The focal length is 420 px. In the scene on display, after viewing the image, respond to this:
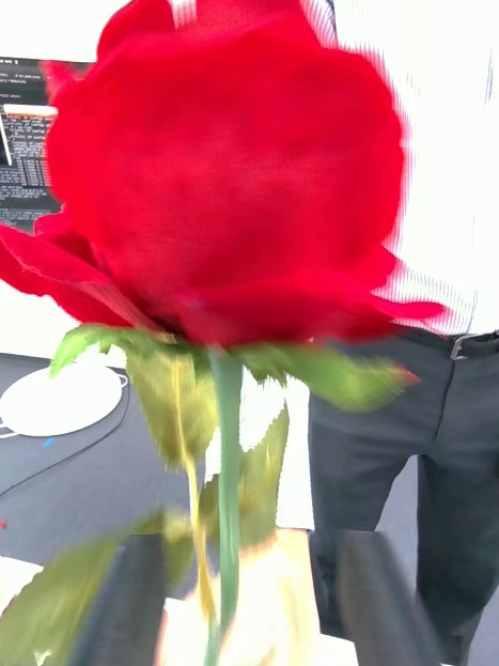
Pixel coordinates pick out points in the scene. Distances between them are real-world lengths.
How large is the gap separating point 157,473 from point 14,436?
699 millimetres

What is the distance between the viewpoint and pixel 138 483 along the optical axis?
5.259ft

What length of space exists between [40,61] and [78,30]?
163 mm

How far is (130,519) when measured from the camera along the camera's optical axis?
4.786ft

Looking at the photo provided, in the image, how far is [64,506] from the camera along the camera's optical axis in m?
1.50

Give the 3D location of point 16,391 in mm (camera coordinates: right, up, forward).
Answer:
(-1152, -291, 2048)

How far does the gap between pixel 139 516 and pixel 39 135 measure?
4.588 ft

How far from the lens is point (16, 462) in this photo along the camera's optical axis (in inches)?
66.44

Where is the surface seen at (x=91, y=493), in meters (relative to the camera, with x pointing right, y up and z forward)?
(-0.594, -0.603, 1.558)

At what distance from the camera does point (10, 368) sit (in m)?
2.30

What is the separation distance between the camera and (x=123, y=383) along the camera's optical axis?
86.04 inches

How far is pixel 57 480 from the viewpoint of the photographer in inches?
63.29

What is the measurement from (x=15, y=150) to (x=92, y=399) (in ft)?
3.66

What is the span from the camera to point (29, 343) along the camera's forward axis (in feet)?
7.73

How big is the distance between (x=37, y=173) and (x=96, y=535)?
1.31 m

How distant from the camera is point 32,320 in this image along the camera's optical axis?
227.1 centimetres

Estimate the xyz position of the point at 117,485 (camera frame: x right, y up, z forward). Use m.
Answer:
(-0.507, -0.586, 1.591)

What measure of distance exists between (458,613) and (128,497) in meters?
1.13
